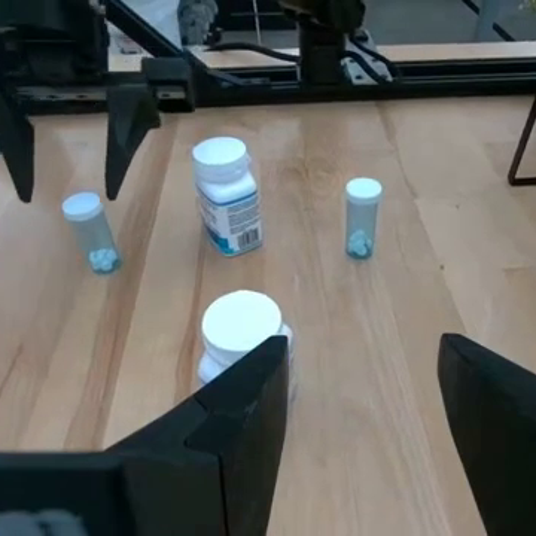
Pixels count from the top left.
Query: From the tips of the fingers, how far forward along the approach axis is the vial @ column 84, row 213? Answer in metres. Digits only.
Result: 0.236
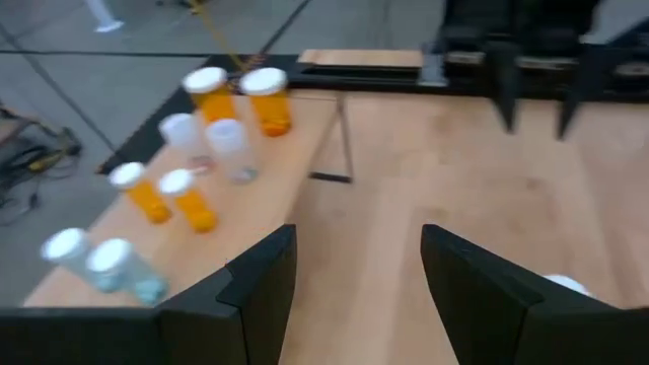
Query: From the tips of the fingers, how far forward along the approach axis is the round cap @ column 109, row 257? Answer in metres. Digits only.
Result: 0.096
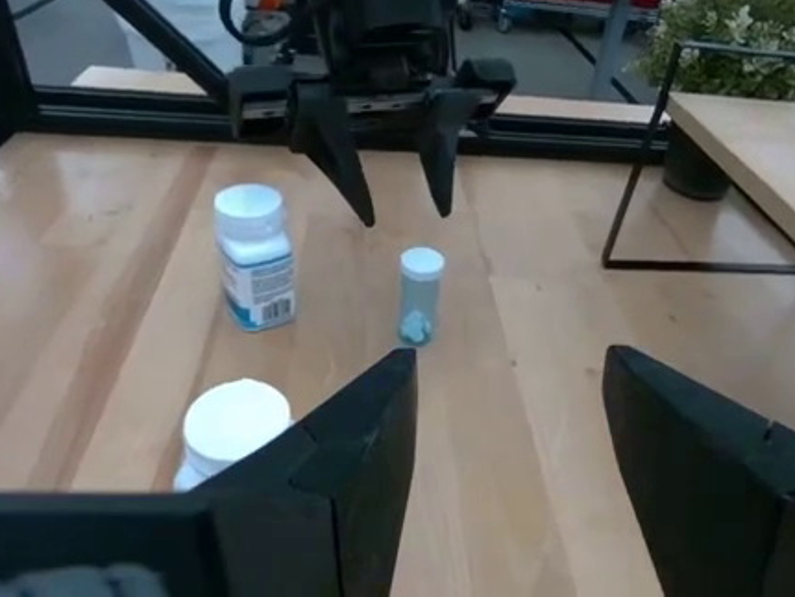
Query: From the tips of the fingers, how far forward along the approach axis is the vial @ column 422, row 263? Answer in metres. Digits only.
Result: 0.245
